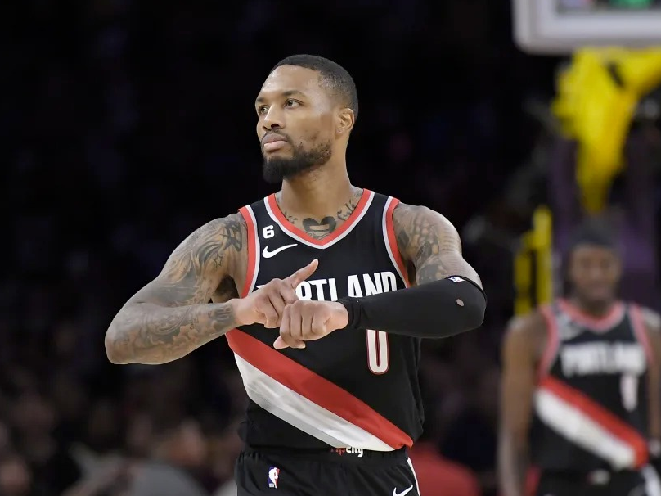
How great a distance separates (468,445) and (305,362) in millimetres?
10800

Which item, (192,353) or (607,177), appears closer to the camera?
(607,177)

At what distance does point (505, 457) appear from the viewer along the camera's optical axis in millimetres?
14429

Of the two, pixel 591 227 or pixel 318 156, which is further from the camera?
pixel 591 227

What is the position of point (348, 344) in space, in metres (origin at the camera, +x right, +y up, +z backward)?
(0.06, -0.29, -8.42)

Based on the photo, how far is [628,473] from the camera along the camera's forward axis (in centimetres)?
1392

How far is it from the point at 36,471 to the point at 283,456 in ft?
33.7

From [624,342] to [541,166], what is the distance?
3297 mm

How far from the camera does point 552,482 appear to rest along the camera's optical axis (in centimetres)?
1405

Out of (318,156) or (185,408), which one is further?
(185,408)

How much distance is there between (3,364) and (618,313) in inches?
317

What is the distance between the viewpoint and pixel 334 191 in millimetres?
8907

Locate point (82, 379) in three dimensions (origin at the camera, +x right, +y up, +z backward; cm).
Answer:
(-191, -101, -2125)

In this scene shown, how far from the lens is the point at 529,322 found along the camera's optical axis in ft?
47.3

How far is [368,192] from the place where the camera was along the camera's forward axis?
905 centimetres

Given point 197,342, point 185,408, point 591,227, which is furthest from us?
point 185,408

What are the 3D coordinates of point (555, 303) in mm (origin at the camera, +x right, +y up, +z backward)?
(1192, -293, -14712)

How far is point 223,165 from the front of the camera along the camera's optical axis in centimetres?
2517

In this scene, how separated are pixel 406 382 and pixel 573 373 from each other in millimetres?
5555

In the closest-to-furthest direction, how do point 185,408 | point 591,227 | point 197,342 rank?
1. point 197,342
2. point 591,227
3. point 185,408

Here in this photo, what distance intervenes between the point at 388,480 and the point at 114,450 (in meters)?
11.1

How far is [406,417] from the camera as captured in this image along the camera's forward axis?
28.0ft

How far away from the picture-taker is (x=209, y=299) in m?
8.79
